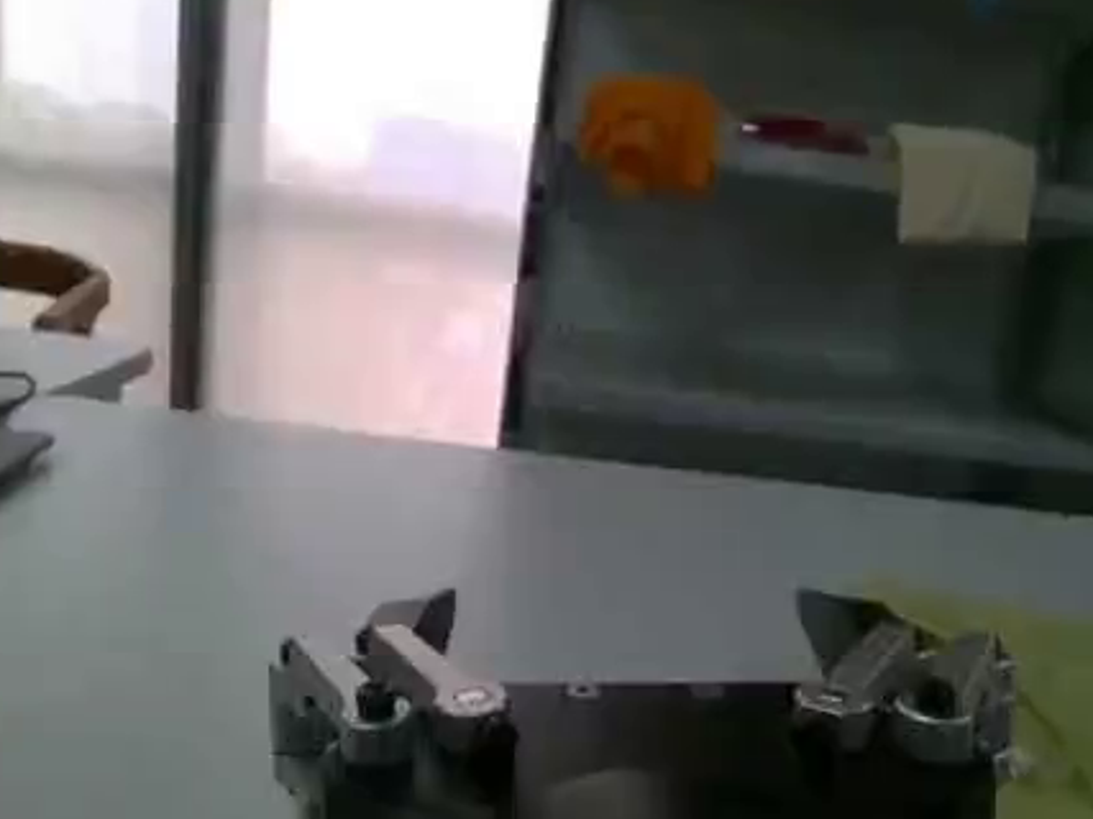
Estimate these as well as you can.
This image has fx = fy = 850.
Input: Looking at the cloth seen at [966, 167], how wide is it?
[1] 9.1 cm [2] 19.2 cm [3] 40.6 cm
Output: 2
